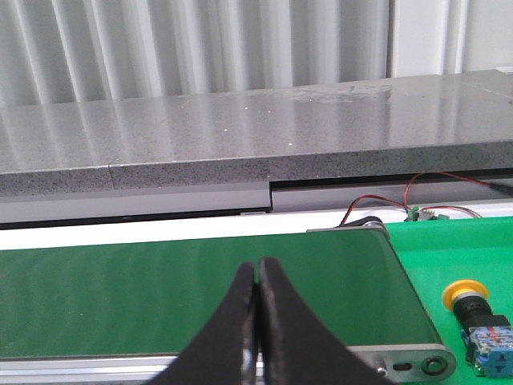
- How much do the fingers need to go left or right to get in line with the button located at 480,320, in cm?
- Best guess: 18.0 cm to the right.
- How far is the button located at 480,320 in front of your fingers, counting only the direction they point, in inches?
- Estimated 6.6 in.
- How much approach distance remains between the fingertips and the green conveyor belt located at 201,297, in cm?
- I'd say 16.7 cm.
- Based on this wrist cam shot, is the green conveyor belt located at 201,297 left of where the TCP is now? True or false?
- true
